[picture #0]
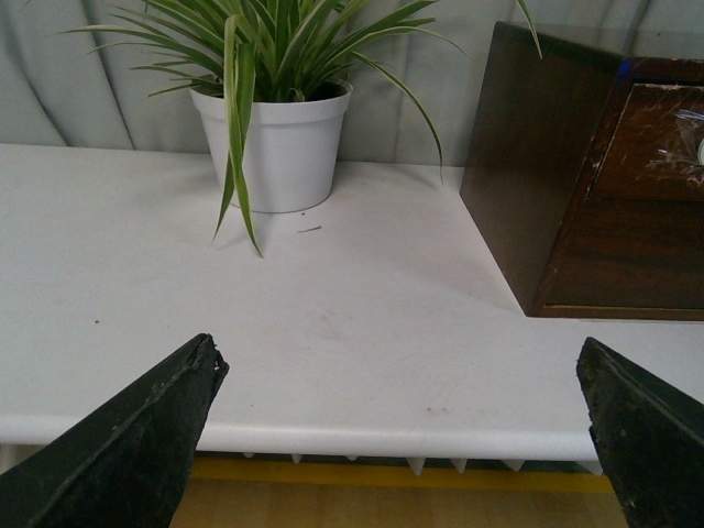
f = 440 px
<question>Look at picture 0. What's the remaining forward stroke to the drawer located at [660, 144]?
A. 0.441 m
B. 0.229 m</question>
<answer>B</answer>
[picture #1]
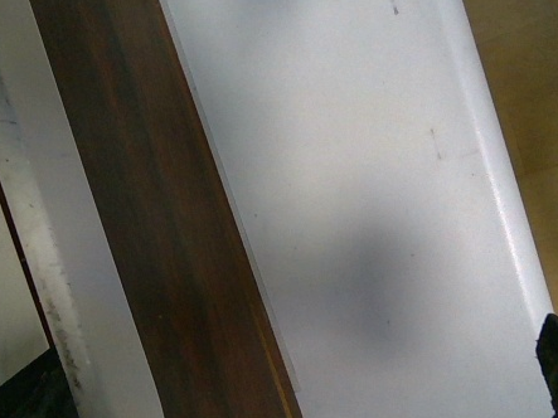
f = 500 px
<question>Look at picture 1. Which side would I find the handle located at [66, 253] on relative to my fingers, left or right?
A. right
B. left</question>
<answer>B</answer>
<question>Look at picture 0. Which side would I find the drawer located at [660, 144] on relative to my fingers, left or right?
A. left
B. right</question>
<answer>B</answer>
